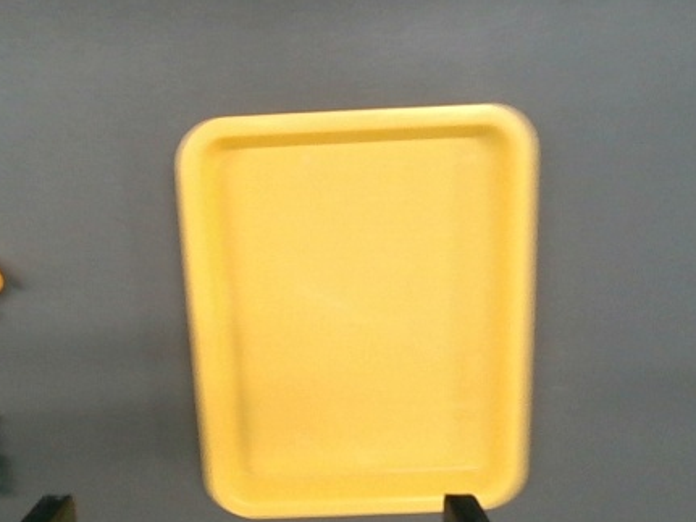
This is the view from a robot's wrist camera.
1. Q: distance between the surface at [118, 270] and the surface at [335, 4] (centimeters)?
About 27.0 cm, straight-line.
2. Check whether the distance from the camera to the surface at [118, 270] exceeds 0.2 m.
Yes.
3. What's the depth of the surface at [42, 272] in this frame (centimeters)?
50.1 cm.
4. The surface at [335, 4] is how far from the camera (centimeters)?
The depth is 47.8 cm.
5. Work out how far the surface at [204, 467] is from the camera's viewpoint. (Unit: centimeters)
I'd estimate 54.1 cm.
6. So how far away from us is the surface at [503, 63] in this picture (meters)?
It's roughly 0.493 m from the lens.
